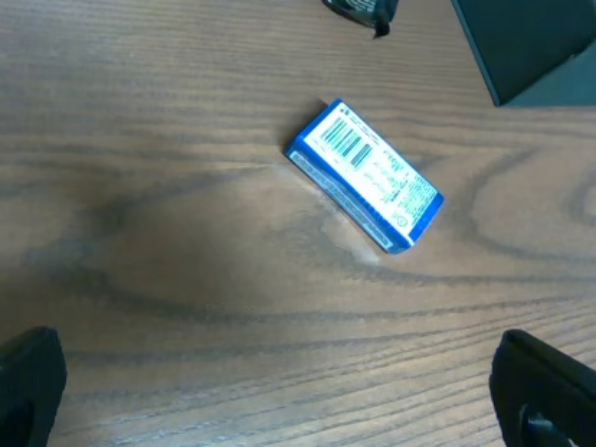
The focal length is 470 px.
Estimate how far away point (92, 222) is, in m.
0.198
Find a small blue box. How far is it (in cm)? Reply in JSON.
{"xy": [339, 152], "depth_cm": 22.7}
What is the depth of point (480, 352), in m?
0.238
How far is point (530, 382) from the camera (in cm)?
8.1
